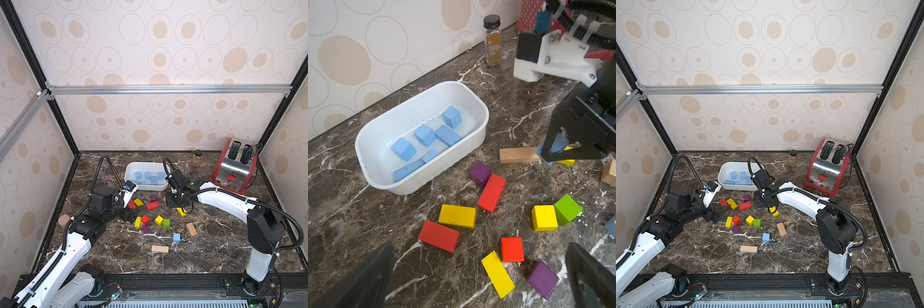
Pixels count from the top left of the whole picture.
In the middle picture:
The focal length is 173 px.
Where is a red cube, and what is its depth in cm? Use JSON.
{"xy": [512, 249], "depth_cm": 24.3}
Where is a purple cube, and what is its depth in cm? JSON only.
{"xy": [480, 173], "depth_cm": 30.9}
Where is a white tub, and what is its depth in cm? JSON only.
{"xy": [483, 106], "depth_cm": 33.7}
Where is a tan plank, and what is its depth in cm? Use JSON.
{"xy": [518, 154], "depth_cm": 33.7}
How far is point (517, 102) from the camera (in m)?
0.427
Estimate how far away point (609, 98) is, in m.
0.150
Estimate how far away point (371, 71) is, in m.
0.463
